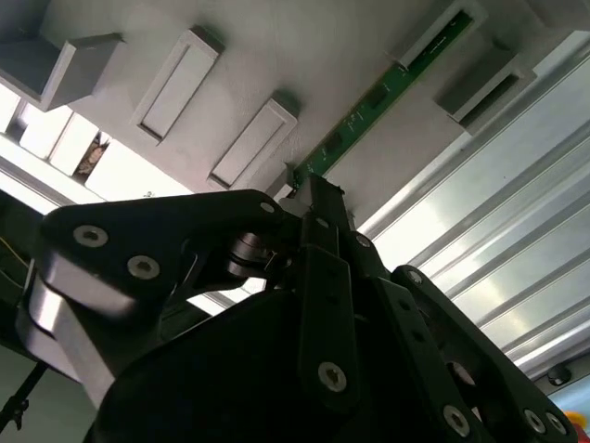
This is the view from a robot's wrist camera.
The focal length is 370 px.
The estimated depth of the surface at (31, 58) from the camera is 16.0 cm.
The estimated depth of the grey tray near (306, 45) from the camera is 17.3 cm.
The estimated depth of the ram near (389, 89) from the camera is 16.7 cm.
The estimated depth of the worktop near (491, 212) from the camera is 22.6 cm.
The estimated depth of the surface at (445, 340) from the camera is 10.7 cm.
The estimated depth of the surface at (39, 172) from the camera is 21.8 cm.
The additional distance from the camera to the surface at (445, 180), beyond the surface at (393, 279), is 9.2 cm.
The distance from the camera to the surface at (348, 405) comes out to 6.2 cm.
